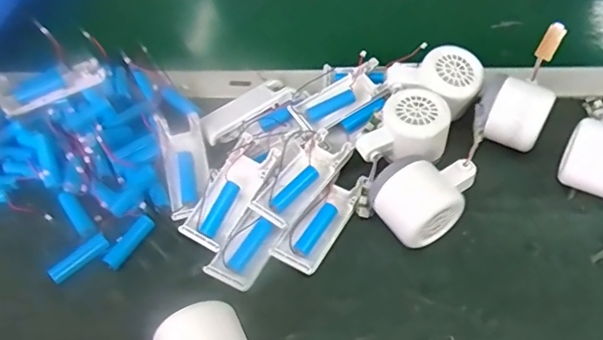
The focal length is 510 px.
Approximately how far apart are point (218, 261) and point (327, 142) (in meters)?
0.152

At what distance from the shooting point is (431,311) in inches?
15.14

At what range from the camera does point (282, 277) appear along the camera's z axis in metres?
0.411

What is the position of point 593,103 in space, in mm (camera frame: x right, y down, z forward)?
(277, -63, 483)

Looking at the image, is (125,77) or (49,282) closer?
(49,282)

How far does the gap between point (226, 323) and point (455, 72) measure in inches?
11.40

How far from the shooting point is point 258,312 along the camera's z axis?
1.283 ft

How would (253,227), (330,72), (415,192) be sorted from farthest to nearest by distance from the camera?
(330,72)
(253,227)
(415,192)

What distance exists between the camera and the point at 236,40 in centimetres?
100.5

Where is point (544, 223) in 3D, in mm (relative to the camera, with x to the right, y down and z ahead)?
(201, 44, 422)

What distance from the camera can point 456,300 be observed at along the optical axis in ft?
1.276

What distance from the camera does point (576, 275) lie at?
0.394 m

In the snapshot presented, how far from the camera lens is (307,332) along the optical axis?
37.9 centimetres

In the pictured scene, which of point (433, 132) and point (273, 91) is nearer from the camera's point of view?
point (433, 132)

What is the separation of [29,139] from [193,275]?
22.6 cm

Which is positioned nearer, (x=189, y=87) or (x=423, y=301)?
(x=423, y=301)

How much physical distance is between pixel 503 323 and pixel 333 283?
0.423ft

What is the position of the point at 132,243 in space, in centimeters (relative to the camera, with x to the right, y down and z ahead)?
(-14.2, 6.2, 42.9)

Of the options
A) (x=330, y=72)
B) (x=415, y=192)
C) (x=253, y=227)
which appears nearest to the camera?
(x=415, y=192)

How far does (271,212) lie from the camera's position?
0.425 meters

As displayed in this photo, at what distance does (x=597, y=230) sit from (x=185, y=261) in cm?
33.8

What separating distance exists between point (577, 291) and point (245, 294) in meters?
0.254

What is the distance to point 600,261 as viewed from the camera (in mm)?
400
